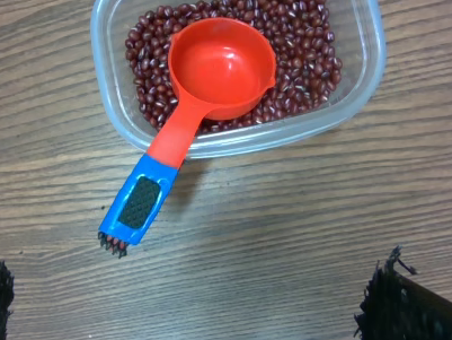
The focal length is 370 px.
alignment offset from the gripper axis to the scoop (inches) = 0.7 right / 1.1 up
